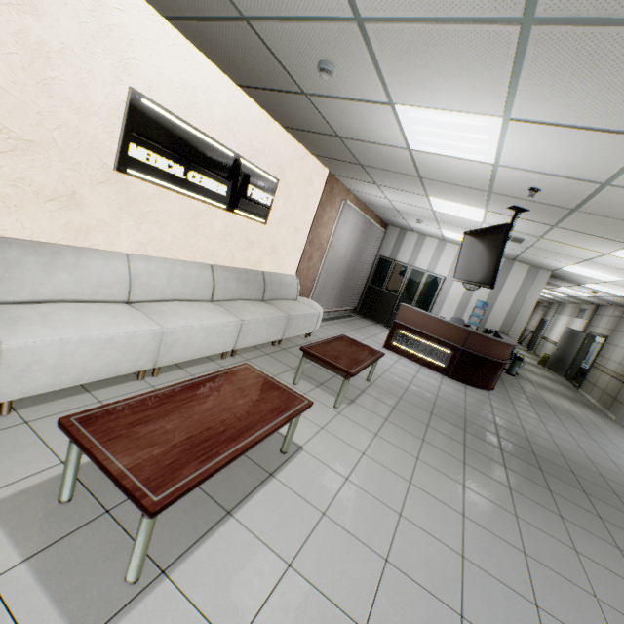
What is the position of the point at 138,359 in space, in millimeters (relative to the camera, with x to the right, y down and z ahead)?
(-1635, 447, 2947)

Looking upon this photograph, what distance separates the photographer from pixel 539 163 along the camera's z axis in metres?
3.08

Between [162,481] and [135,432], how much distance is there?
1.26 feet

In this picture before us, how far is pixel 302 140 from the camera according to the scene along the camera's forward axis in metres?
4.94

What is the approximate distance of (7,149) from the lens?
233 centimetres

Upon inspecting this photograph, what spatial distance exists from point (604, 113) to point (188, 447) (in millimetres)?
3443

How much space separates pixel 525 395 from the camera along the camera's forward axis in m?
7.98

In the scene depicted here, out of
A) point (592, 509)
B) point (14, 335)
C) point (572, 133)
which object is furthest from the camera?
point (592, 509)

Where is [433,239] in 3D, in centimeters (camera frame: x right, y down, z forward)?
(399, -239, 1027)

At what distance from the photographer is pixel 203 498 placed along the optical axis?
6.92 ft

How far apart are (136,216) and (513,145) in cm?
383

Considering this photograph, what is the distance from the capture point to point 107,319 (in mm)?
2752

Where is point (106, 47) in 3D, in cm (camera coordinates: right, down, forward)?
(-171, -220, 259)

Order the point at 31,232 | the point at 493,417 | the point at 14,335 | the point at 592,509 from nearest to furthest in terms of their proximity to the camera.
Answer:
the point at 14,335
the point at 31,232
the point at 592,509
the point at 493,417

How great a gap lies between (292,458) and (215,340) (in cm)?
173

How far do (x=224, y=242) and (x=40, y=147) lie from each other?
90.7 inches

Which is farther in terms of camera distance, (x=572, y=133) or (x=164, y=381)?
(x=164, y=381)

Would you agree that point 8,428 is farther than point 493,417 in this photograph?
No

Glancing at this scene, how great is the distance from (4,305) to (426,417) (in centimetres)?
489

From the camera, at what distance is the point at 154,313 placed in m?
3.27

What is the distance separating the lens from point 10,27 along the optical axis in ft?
6.96

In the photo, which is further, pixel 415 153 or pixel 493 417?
pixel 493 417

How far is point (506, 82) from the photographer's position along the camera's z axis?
2150 millimetres
